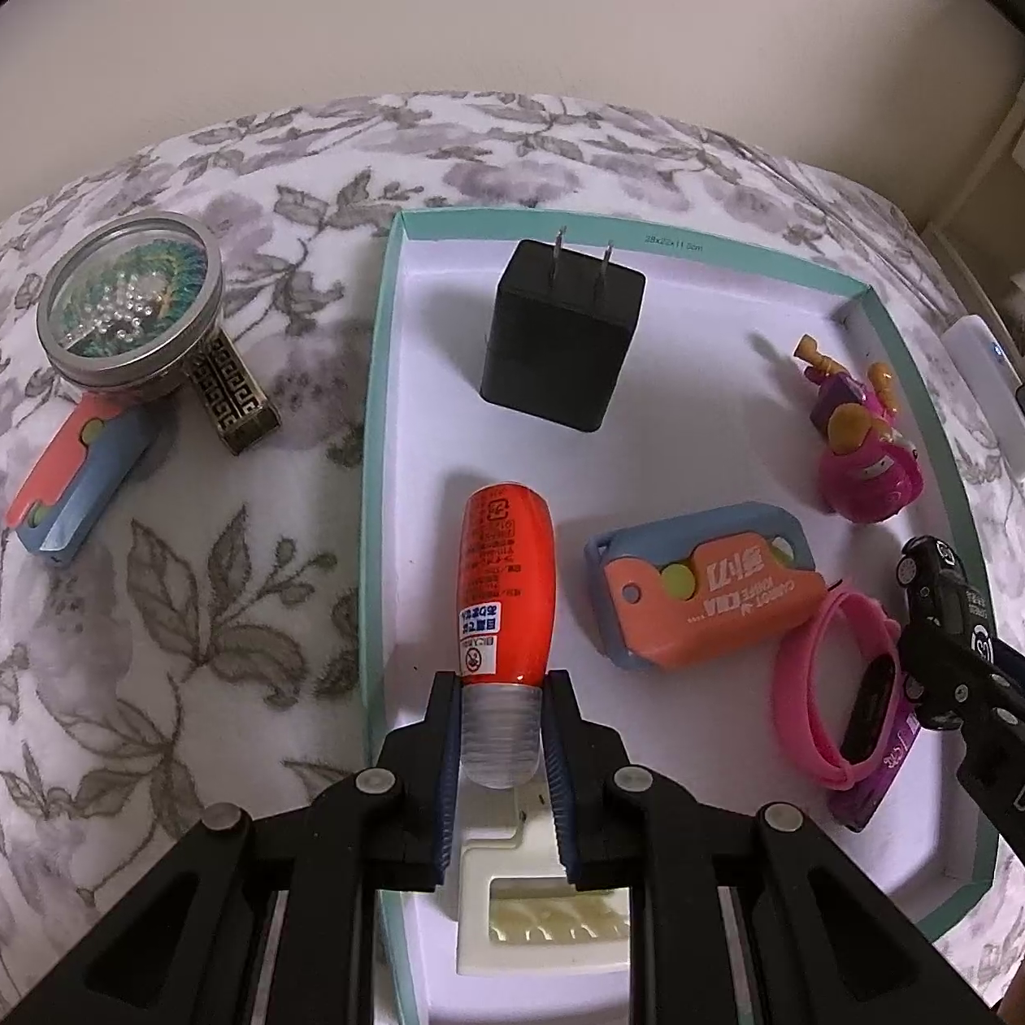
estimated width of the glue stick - 22 mm
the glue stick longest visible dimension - 77 mm
